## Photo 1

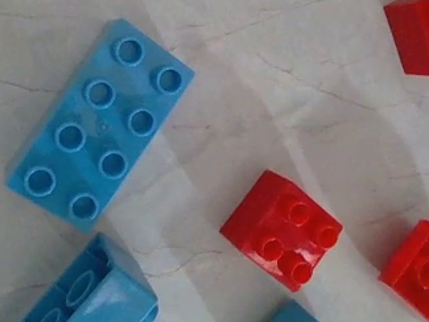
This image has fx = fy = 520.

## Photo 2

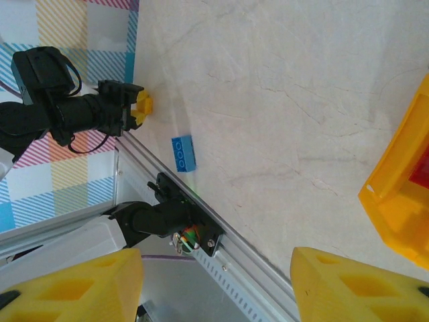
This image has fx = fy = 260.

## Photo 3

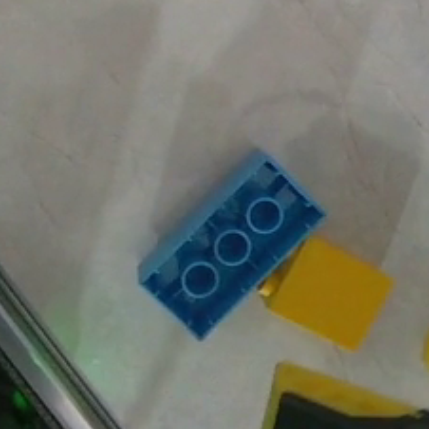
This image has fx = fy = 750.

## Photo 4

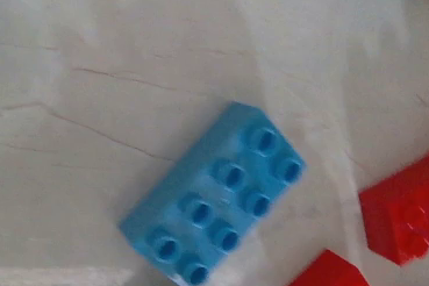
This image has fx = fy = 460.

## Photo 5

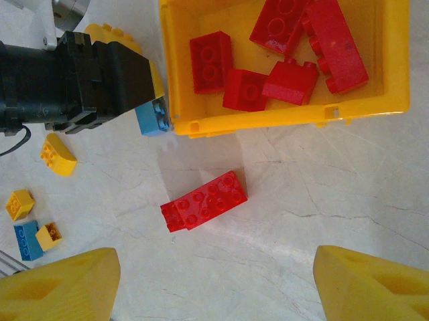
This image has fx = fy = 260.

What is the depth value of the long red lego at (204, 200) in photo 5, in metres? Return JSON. {"result_m": 0.244}
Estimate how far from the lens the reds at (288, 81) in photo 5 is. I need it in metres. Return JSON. {"result_m": 0.196}
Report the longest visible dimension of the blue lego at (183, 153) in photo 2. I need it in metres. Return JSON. {"result_m": 0.063}
